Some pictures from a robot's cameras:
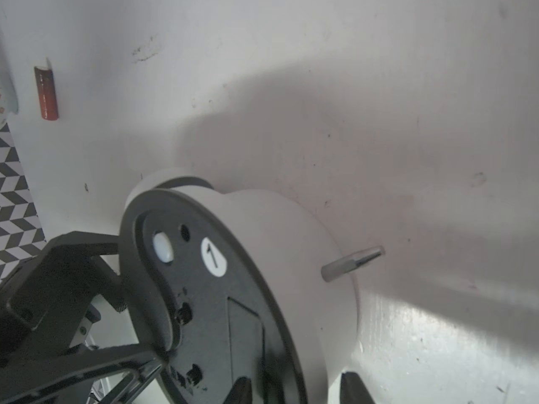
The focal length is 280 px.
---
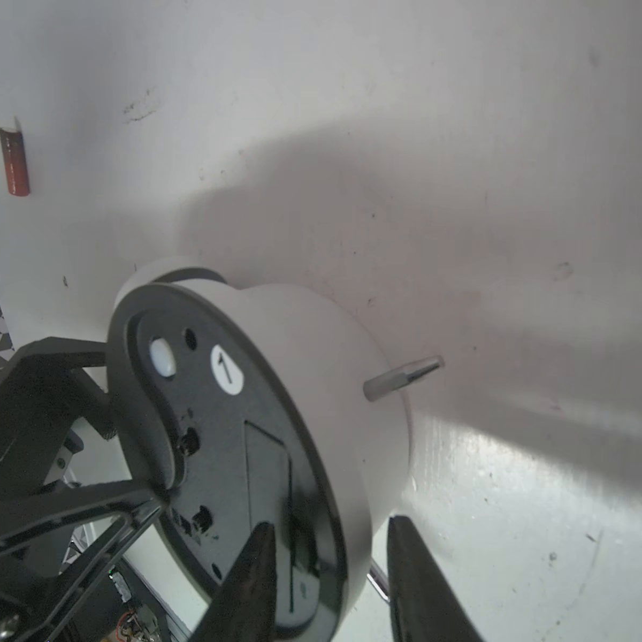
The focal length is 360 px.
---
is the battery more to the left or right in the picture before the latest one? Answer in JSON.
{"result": "left"}
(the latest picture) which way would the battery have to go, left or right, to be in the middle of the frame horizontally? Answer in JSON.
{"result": "right"}
